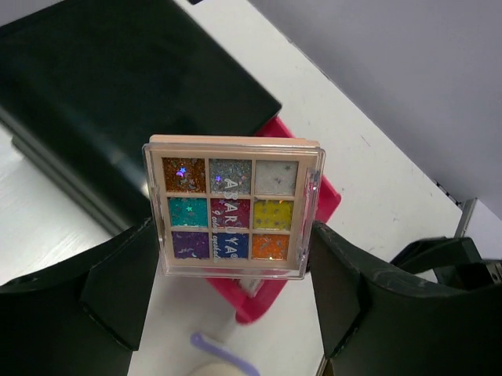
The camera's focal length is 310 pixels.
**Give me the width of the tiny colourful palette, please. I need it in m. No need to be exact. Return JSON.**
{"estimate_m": 0.07}

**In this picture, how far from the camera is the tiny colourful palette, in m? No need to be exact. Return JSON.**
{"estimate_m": 0.13}

